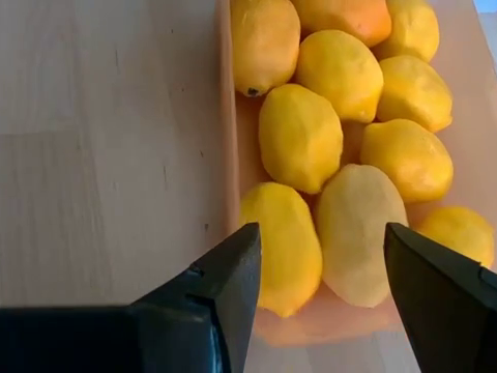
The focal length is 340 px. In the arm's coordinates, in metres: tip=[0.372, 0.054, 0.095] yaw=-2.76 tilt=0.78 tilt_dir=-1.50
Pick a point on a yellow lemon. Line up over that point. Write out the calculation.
Yellow lemon: pixel (338, 70)
Going straight down, the gripper lands at: (274, 268)
Offset right in the image ≈ 0.037 m
Offset up in the image ≈ 0.122 m
Image right, in the arm's axes = (cos(yaw), sin(yaw)) = (cos(-2.76), sin(-2.76)) = (-0.928, -0.372)
Image up, in the arm's axes = (-sin(yaw), cos(yaw)) = (0.372, -0.928)
Move = offset right × image right + offset up × image up = 0.037 × (-0.928, -0.372) + 0.122 × (0.372, -0.928) = (0.011, -0.127) m
Target = tip + move = (0.372, 0.054) + (0.011, -0.127) = (0.383, -0.073) m
Distance to move = √(0.011² + (-0.127)²) = 0.127 m
Lined up already (within 0.02 m)? 0.127 ≥ 0.02, so no
